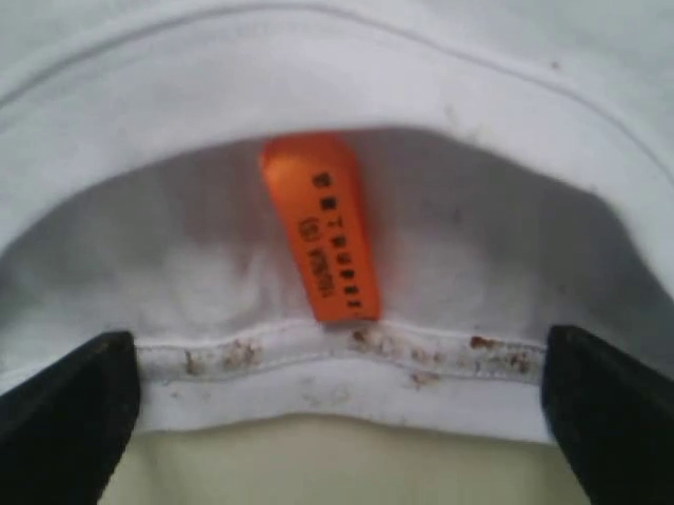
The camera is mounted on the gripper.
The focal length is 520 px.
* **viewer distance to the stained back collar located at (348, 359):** 122 mm
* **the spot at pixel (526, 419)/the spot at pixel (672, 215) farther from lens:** The spot at pixel (526, 419)
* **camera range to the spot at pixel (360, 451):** 134 mm
